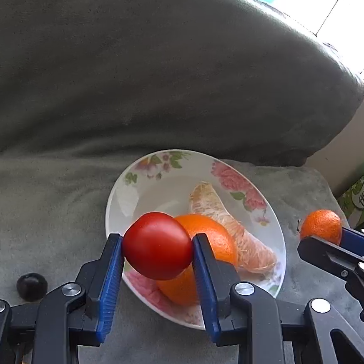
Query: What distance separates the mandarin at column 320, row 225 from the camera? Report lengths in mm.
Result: 161
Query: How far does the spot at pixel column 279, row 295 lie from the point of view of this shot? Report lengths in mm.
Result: 242
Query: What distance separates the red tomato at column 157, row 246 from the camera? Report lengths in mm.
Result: 110
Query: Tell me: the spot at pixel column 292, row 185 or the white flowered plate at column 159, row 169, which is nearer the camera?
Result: white flowered plate at column 159, row 169
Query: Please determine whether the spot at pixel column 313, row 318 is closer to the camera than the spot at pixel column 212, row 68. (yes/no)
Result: yes
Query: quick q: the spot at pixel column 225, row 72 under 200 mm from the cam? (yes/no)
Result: no
